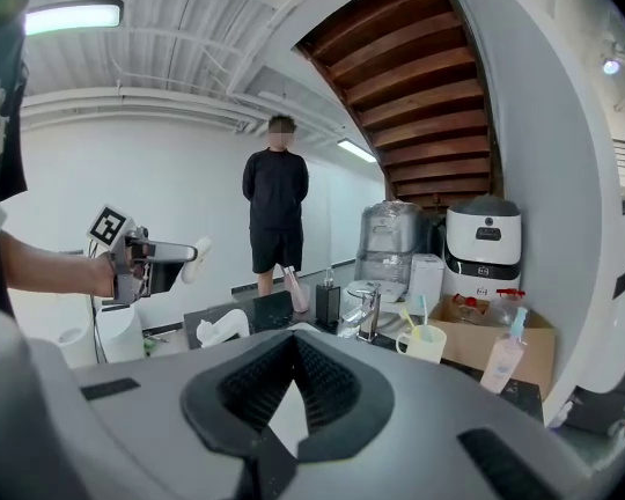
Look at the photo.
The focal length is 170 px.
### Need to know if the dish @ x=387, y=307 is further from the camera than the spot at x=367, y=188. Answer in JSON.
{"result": false}

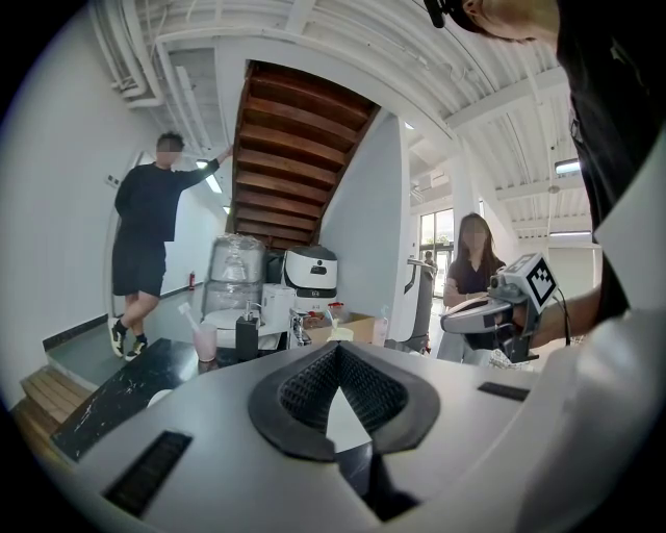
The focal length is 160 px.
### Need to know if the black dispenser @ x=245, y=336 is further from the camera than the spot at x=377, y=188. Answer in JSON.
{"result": false}

